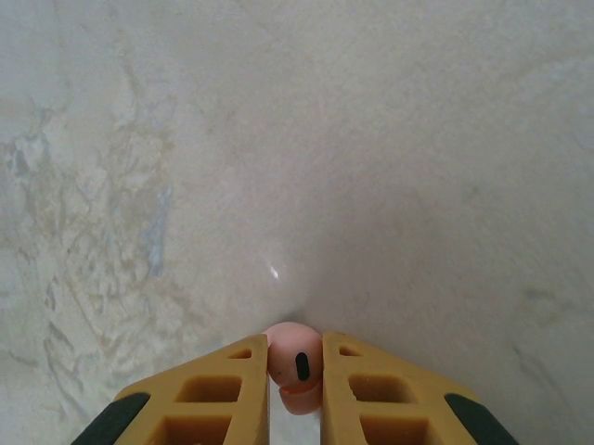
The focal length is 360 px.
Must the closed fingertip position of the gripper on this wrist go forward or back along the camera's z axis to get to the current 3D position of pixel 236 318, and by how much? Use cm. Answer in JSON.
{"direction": "forward", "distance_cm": 2.1}

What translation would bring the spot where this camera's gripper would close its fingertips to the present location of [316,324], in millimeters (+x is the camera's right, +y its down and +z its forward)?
(4, -7, 6)

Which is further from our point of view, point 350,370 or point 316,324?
point 316,324

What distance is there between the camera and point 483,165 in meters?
0.082

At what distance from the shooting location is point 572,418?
7.0 cm

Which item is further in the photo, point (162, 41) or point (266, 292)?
point (162, 41)

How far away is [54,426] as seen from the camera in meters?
0.162

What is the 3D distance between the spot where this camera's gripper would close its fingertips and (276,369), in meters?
0.009

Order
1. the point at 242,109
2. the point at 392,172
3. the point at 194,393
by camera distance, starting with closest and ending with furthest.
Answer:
the point at 194,393
the point at 392,172
the point at 242,109

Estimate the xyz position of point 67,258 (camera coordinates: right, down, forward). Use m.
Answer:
(-0.109, 0.017, 0.169)

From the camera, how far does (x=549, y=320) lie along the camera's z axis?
0.073m

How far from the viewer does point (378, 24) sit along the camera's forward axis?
9.9 cm

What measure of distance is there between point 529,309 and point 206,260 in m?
0.093

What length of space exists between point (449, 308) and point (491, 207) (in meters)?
0.025

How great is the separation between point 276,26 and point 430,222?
80mm

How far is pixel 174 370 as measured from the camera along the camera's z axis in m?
0.073

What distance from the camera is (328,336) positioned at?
8.9cm

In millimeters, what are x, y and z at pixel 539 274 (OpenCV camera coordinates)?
(50, 11, 75)

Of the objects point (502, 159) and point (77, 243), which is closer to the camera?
point (502, 159)

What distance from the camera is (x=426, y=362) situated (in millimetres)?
84

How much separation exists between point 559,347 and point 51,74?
24.7 centimetres

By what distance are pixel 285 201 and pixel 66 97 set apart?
149 mm

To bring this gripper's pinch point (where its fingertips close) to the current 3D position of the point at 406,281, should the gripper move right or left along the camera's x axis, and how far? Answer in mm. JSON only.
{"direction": "right", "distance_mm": 25}

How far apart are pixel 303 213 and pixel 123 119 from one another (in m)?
0.101

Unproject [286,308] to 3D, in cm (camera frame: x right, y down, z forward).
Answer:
(-0.4, 2.5, 10.5)

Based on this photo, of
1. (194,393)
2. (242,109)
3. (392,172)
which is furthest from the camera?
(242,109)

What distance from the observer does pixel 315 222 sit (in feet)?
0.338
